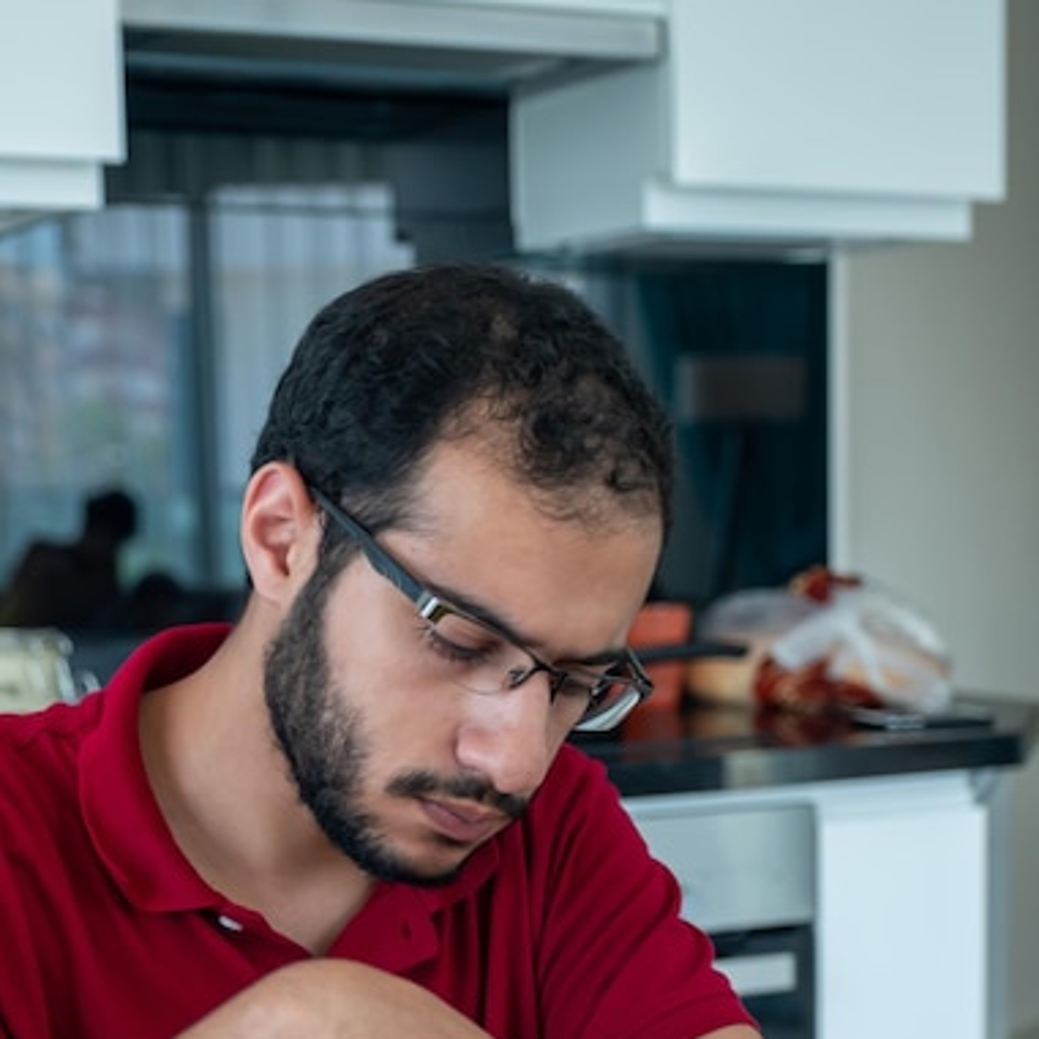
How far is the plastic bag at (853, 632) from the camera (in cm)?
334.4
